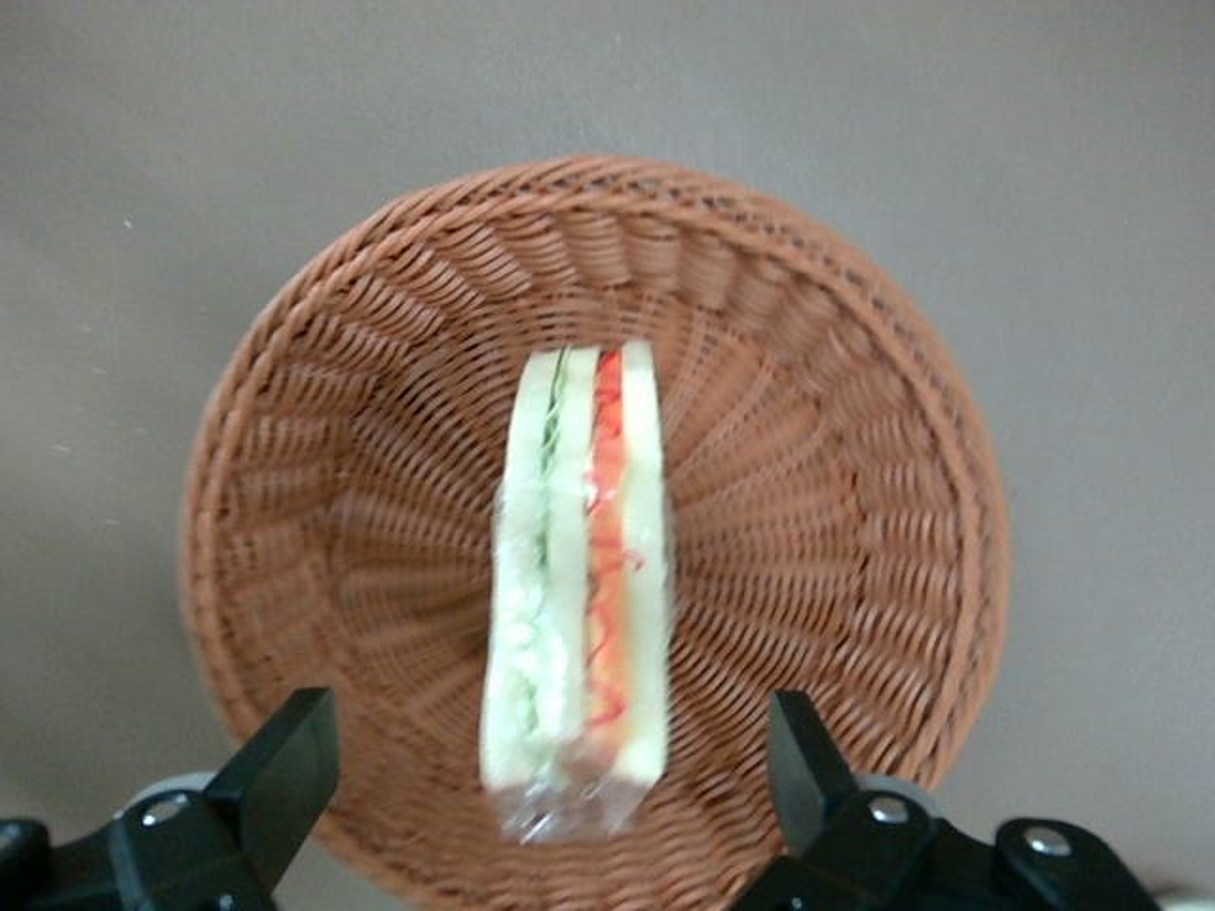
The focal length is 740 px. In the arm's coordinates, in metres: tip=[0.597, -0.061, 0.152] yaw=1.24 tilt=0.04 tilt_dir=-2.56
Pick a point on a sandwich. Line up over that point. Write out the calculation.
Sandwich: at (579, 572)
Where the gripper would land: (571, 635)
Error right in the image ≈ 0.002 m
Error up in the image ≈ 0.013 m
Image right, in the arm's axes = (cos(yaw), sin(yaw)) = (cos(1.24), sin(1.24)) = (0.325, 0.946)
Image up, in the arm's axes = (-sin(yaw), cos(yaw)) = (-0.946, 0.325)
Move = error right × image right + error up × image up = 0.002 × (0.325, 0.946) + 0.013 × (-0.946, 0.325) = (-0.012, 0.006) m
New position = tip + move = (0.597, -0.061) + (-0.012, 0.006) = (0.585, -0.055) m
Length of the move = √((-0.012)² + 0.006²) = 0.013 m
Lined up already (within 0.02 m)? 0.013 < 0.02, so yes
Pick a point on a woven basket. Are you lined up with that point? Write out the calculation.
Woven basket: at (817, 380)
Where the gripper would land: (571, 635)
Error right in the image ≈ 0.087 m
Error up in the image ≈ 0.066 m
Image right, in the arm's axes = (cos(yaw), sin(yaw)) = (cos(1.24), sin(1.24)) = (0.325, 0.946)
Image up, in the arm's axes = (-sin(yaw), cos(yaw)) = (-0.946, 0.325)
Move = error right × image right + error up × image up = 0.087 × (0.325, 0.946) + 0.066 × (-0.946, 0.325) = (-0.034, 0.104) m
New position = tip + move = (0.597, -0.061) + (-0.034, 0.104) = (0.563, 0.043) m
Length of the move = √((-0.034)² + 0.104²) = 0.109 m
Lined up (within 0.02 m)? 0.109 ≥ 0.02, so no
